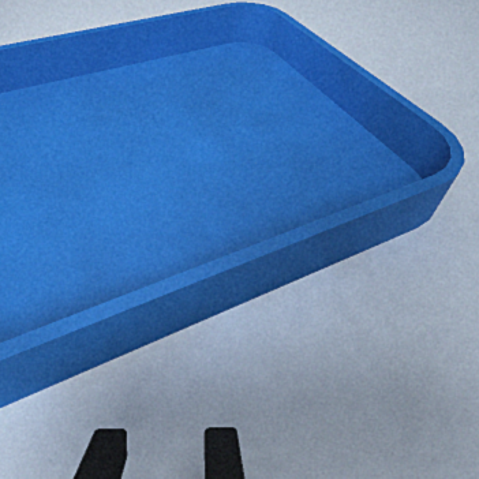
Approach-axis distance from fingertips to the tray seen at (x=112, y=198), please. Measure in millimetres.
83 millimetres.

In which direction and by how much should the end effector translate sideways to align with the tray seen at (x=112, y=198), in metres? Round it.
Left by 0.03 metres.

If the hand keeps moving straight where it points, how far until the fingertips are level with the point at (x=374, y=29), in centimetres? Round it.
22 centimetres.

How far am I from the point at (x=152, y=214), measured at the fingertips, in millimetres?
101 millimetres.

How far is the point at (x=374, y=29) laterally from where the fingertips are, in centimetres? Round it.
Right by 15 centimetres.

